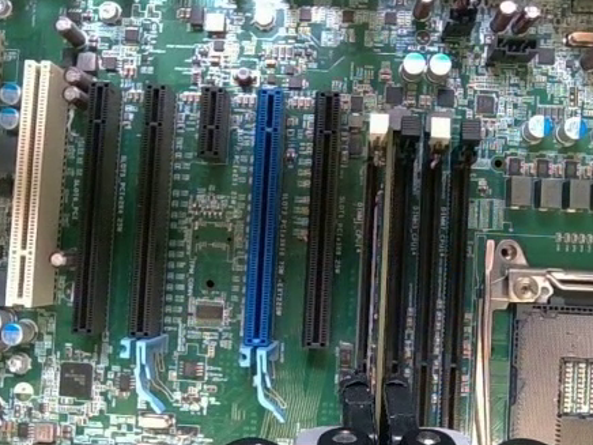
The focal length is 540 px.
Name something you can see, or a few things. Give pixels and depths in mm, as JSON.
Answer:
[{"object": "ram", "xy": [374, 253], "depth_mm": 190}, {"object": "empty CPU socket", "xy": [584, 369], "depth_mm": 180}]

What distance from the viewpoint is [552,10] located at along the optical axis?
0.194m

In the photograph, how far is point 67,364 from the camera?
19.7cm

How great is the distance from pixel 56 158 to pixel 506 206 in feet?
0.533

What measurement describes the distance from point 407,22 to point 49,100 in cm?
13.0

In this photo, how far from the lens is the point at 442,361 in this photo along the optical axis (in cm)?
18.4

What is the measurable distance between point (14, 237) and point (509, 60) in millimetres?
186

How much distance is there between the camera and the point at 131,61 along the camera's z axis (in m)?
0.205

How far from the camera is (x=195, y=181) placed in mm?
200

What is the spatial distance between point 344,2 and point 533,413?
16.4cm

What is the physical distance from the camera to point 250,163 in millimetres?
199

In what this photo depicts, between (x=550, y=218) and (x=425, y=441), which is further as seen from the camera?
(x=550, y=218)

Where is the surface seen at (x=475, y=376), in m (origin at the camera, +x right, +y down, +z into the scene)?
(0.063, 0.054, 0.183)

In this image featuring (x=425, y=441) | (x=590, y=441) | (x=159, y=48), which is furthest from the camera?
(x=159, y=48)

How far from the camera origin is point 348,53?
0.654ft

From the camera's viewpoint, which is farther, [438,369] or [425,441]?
[438,369]

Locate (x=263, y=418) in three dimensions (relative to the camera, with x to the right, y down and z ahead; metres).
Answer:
(-0.012, 0.070, 0.190)

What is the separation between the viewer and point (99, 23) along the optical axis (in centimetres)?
20.8
